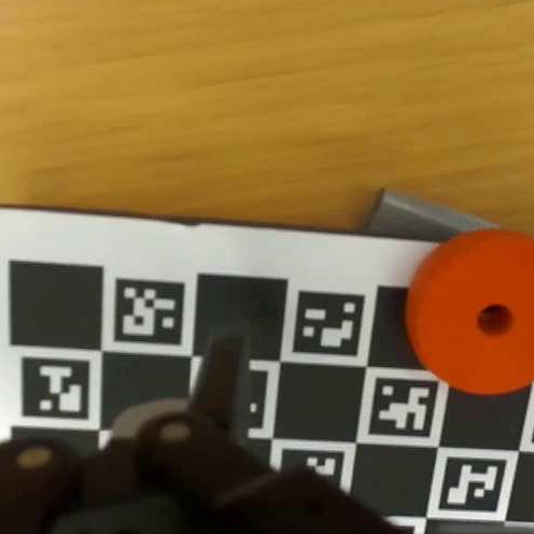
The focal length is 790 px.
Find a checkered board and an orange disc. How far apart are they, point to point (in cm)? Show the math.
Checkered board: at (102, 295), depth ≈ 17.5 cm
Orange disc: at (490, 295), depth ≈ 17.1 cm
Gap in the image plane ≈ 8.5 cm
Depth gap = 17.5 − 17.1 = 0.4 cm
Total distance = √(gap in the image plane² + depth gap²) = √(8.5² + 0.4²) = 8.5 cm
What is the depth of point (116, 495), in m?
0.109
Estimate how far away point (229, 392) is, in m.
0.129
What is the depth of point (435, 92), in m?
0.188
